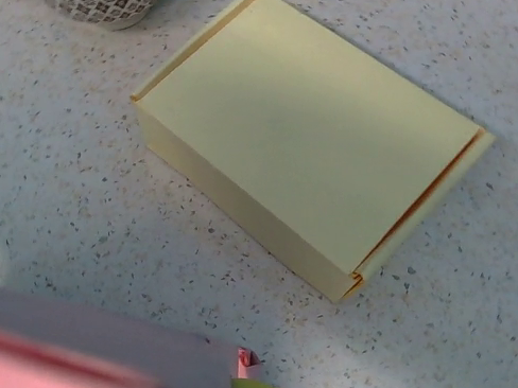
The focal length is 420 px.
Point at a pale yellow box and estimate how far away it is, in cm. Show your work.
Position in the image: (312, 126)
Endpoints: (229, 214), (368, 54)
Span in the image = √((368 − 229)² + (214 − 54)²) = 212 px
Actual span ≈ 11.1 cm
Depth = focal length × actual span ÷ span in the image = 420 × 11.1 ÷ 212 = 22.0 cm
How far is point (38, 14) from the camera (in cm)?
30.3
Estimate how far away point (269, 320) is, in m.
0.218
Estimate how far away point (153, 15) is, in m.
0.293
